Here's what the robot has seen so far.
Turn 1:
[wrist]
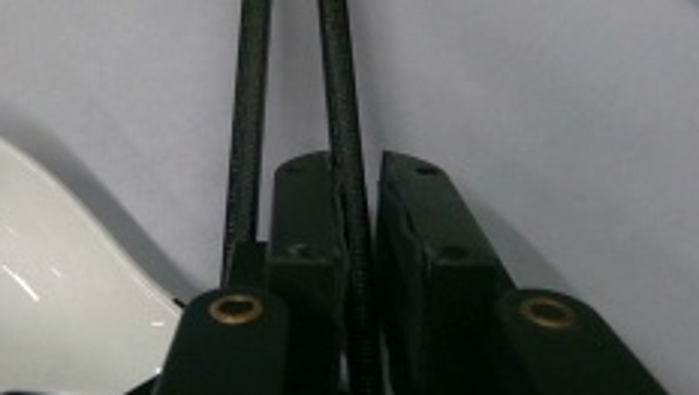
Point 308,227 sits 8.1 cm from the camera.
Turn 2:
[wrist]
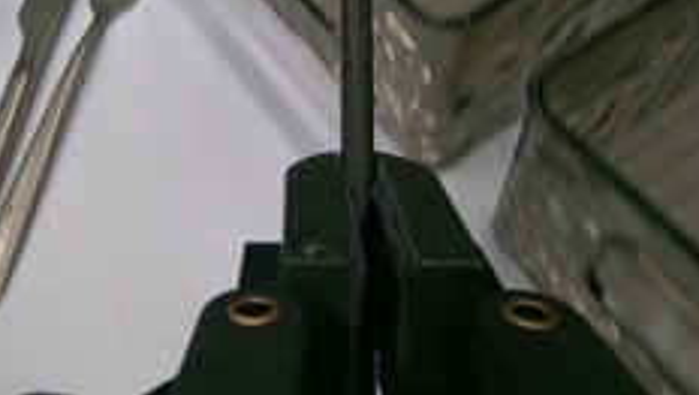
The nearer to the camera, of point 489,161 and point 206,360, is point 206,360.
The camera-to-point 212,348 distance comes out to 6.5 cm.
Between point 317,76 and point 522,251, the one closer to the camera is point 522,251.
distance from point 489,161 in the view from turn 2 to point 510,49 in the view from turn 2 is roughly 5.1 cm
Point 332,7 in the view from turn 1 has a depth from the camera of 11.4 cm.
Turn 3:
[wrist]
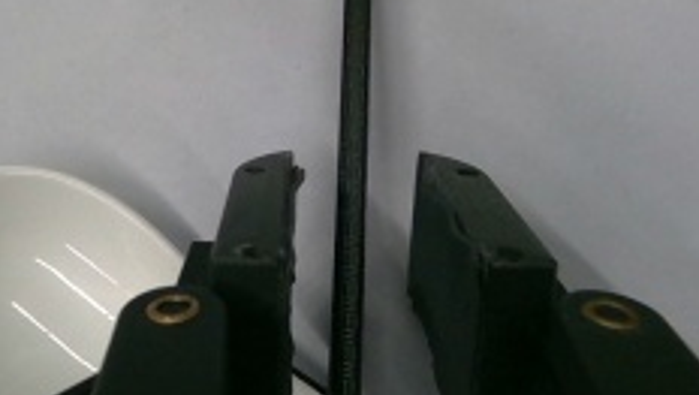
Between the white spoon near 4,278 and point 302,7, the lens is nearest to the white spoon near 4,278.
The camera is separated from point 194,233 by 12.3 cm.
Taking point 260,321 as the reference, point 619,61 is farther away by 5.5 cm.
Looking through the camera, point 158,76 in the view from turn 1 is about 12.4 cm away.
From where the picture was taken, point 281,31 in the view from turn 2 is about 25.8 cm away.
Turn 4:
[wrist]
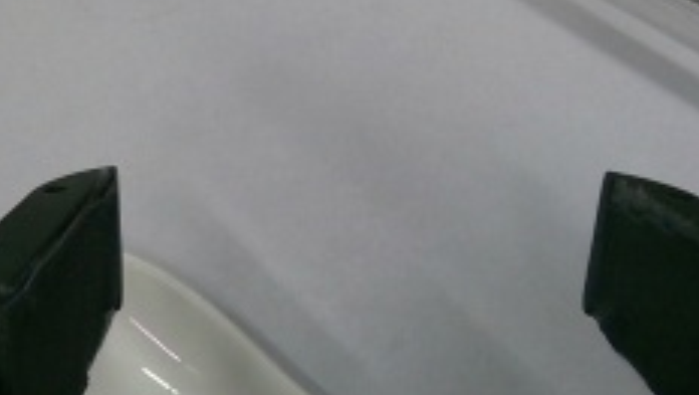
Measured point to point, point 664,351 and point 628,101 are 8.7 cm apart.
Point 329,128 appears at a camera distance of 15.1 cm.
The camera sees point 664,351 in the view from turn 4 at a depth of 8.4 cm.
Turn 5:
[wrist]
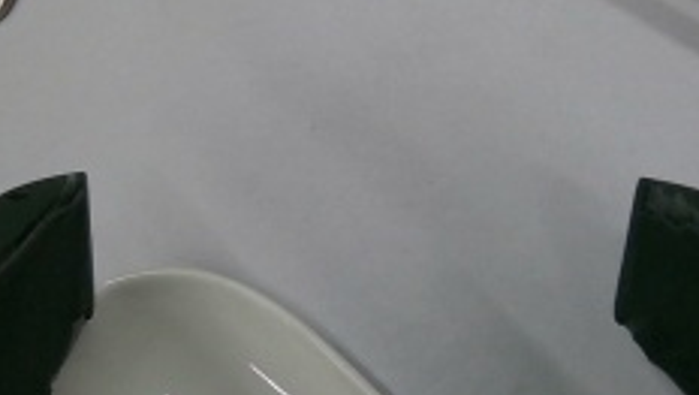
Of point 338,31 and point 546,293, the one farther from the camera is point 338,31.
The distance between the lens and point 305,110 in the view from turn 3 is 13.0 cm.
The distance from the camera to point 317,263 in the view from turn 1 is 7.5 cm.
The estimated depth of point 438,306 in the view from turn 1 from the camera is 7.5 cm.
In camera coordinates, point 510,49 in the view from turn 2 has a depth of 18.5 cm.
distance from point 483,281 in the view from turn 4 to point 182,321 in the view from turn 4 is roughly 5.9 cm
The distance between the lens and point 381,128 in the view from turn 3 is 12.8 cm.
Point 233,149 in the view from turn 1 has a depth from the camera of 11.0 cm.
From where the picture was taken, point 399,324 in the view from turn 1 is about 8.3 cm away.
